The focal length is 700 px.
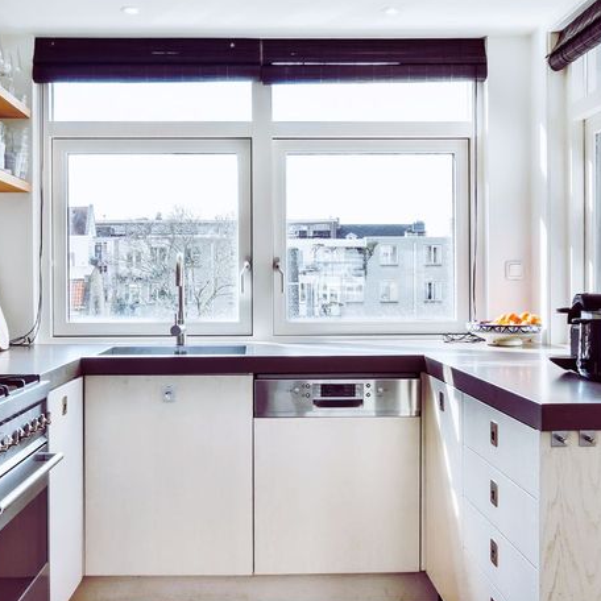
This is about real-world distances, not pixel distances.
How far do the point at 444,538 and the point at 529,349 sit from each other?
2.81 ft

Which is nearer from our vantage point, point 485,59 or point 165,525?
point 165,525

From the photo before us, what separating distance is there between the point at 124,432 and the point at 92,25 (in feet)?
5.55

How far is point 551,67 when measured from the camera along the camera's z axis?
9.66 feet

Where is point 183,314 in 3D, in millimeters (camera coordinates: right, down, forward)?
(-500, 59, 2966)

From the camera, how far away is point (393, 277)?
126 inches

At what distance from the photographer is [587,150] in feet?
9.62

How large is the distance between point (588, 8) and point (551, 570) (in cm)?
211

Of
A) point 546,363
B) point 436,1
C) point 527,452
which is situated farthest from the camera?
point 436,1

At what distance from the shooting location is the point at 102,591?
252cm

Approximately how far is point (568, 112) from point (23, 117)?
91.8 inches

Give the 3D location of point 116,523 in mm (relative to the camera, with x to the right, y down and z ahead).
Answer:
(-651, 791, 2452)

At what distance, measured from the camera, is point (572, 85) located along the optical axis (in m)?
2.95

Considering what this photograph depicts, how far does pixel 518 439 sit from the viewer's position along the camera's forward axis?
5.43ft

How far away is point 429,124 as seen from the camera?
3.18m

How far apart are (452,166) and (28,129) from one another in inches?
75.4

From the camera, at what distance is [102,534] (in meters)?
2.45

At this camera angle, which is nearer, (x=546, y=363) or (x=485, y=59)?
(x=546, y=363)

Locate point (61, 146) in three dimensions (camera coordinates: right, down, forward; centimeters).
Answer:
(-108, -69, 310)

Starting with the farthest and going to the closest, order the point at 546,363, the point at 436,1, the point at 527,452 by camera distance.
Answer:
the point at 436,1
the point at 546,363
the point at 527,452

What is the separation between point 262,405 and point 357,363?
370 mm

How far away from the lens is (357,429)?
2.50 m

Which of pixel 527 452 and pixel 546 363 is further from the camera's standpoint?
pixel 546 363
